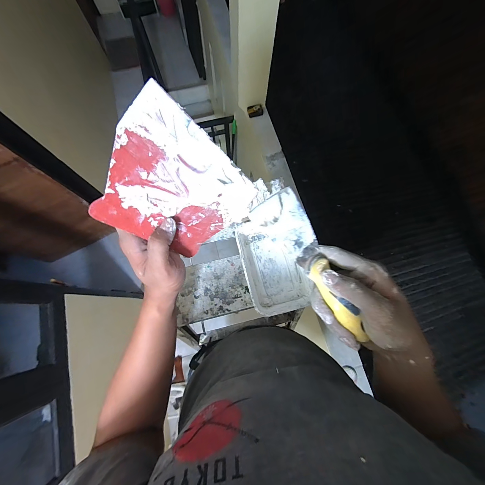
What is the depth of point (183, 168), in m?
0.253
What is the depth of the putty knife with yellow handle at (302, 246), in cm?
25.7
